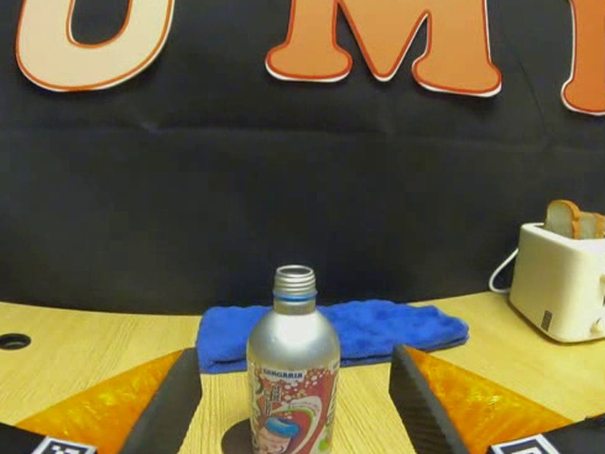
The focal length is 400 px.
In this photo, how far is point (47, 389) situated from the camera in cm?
30.6

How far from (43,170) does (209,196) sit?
0.240 metres

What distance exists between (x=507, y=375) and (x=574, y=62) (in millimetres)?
595

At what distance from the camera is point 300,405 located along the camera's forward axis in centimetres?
21.1

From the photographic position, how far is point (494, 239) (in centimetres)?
62.6

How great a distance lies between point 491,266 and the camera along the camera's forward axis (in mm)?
645

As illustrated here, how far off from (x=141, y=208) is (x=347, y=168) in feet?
0.941

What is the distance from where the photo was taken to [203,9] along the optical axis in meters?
0.440

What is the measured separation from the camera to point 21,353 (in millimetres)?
356

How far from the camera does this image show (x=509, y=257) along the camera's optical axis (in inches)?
25.00

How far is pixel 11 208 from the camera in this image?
454 mm

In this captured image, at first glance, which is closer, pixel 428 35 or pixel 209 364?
pixel 209 364

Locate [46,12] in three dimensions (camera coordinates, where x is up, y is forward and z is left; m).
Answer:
(0.342, 0.403, 0.372)

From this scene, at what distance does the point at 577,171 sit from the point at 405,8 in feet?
1.409

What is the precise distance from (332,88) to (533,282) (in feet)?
1.443

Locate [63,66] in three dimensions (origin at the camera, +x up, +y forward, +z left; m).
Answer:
(0.242, 0.426, 0.326)

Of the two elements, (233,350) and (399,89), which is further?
(399,89)

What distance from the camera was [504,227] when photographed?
619 millimetres

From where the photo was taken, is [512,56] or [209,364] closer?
[209,364]

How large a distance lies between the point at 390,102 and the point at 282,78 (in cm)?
15.7

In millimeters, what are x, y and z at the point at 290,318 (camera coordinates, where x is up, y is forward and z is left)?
(-59, 219, 7)
